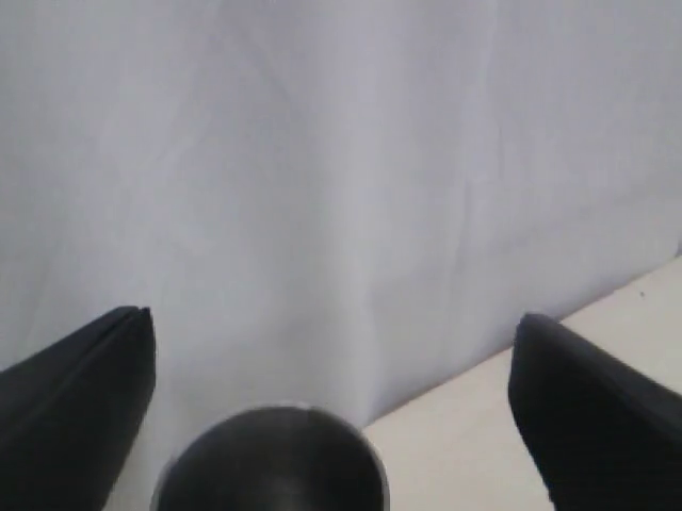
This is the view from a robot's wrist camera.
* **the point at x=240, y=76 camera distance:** 29 centimeters
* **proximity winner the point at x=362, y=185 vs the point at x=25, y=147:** The point at x=25, y=147
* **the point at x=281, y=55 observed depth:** 30 centimeters
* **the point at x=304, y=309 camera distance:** 37 centimeters
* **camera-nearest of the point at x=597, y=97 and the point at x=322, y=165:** The point at x=322, y=165
